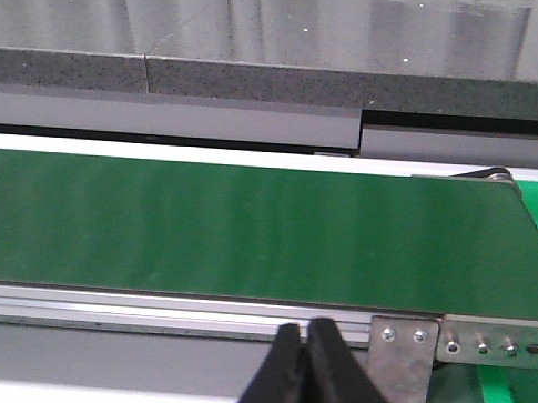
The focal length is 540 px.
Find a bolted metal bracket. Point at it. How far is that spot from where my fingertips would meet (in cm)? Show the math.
Where the fingertips would meet: at (316, 363), depth ≈ 11.7 cm
Bolted metal bracket: at (403, 342), depth ≈ 27.5 cm
Forward = object depth - fingertip depth = 27.5 - 11.7 = 15.8 cm
Right of the fingertips ≈ 4.8 cm
Down from the fingertips ≈ 3.3 cm
Distance = √(forward² + right² + down²) = √(15.8² + 4.8² + 3.3²) = 16.8 cm
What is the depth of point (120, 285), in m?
0.278
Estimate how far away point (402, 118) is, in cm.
57.9
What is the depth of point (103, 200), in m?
0.349
